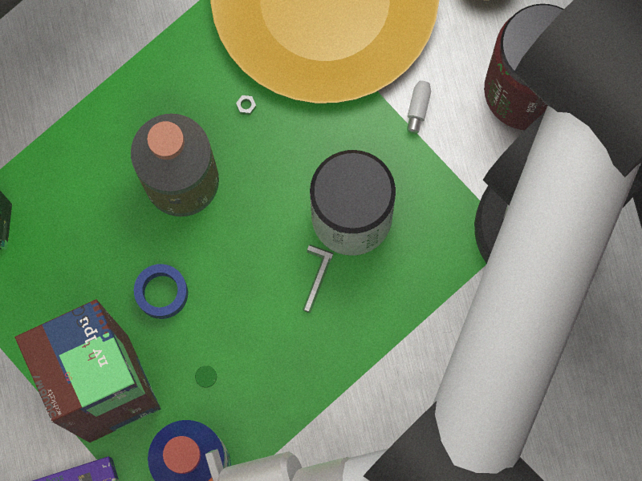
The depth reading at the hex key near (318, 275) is 1.58 m.
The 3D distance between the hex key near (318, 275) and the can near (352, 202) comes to 0.12 m.
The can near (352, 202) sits 1.48 m from the camera.
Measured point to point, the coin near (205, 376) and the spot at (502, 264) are 0.51 m apart.
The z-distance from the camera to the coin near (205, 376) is 1.56 m.
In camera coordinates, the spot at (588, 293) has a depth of 1.58 m.
